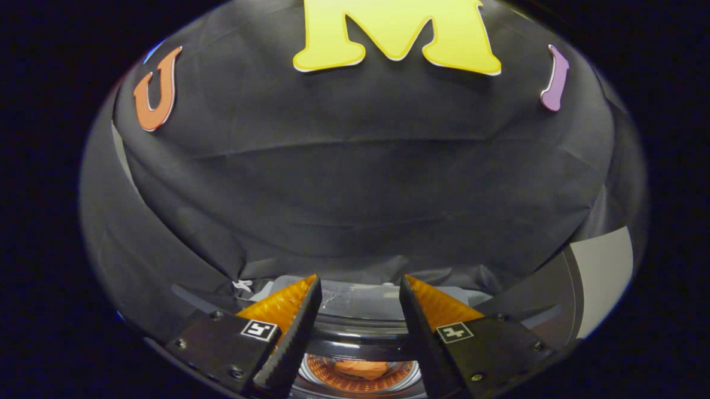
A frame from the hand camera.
Roughly how much farther back than pixel x=442, y=337 is pixel x=378, y=118 in centimeters? Digits only.
Answer: 26
Report the depth value at pixel x=406, y=73. Answer in centimeters. Digits only.
Answer: 25
Say the depth of pixel x=242, y=319. Answer in centimeters. Digits only.
Answer: 7
Distance of pixel x=360, y=248 from the lens in centimeters? Digits only.
Answer: 63
